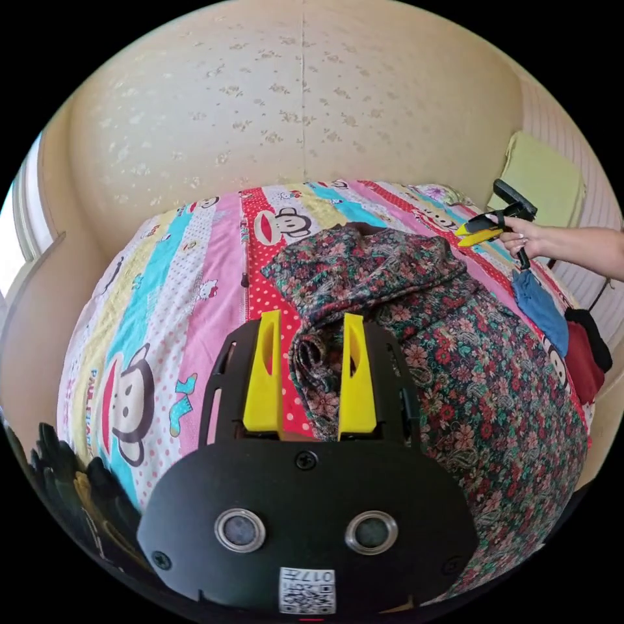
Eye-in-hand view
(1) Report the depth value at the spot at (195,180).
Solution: 53.4cm.
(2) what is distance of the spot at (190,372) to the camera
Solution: 20.4cm.
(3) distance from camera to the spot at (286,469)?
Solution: 4.4cm.
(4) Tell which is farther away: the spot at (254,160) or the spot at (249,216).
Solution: The spot at (254,160).
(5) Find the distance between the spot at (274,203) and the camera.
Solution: 53.0cm.
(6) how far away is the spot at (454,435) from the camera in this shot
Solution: 14.2cm.
